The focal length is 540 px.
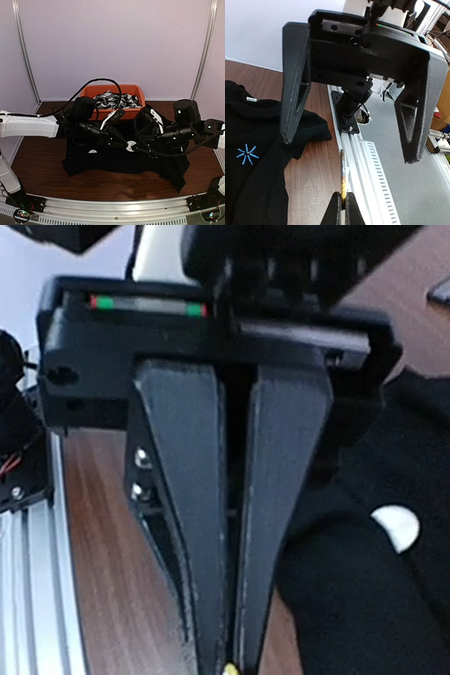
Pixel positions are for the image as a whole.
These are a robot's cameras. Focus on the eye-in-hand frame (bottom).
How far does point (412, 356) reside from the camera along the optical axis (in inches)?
19.92

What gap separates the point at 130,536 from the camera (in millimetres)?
443

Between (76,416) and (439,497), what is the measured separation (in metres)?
0.305

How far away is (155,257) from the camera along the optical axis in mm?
132

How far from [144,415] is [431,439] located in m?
0.353

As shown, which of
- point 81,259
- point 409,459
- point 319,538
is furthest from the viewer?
point 81,259

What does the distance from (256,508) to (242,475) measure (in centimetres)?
1.1

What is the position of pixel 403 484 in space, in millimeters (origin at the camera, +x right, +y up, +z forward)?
(138, -26, 399)

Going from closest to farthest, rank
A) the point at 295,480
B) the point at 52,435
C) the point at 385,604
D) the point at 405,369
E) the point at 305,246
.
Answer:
the point at 305,246, the point at 295,480, the point at 385,604, the point at 405,369, the point at 52,435

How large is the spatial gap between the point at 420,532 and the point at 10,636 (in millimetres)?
334

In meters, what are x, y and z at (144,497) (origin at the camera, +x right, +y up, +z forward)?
(-0.024, -0.014, 0.158)

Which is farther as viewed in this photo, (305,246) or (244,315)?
(244,315)

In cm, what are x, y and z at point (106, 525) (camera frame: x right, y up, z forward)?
(-10.4, -6.6, 45.9)

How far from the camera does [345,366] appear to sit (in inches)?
6.04

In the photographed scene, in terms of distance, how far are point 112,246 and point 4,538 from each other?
39.4 centimetres

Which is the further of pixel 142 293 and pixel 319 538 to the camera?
pixel 319 538

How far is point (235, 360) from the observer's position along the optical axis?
0.128 metres

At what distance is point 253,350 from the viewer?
0.131 metres

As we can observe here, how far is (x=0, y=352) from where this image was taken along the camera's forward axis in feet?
1.559

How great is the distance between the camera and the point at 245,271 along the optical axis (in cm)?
9.6

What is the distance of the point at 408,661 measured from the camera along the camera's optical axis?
29.8cm

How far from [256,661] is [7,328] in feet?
2.259

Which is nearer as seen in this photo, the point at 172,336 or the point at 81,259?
the point at 172,336
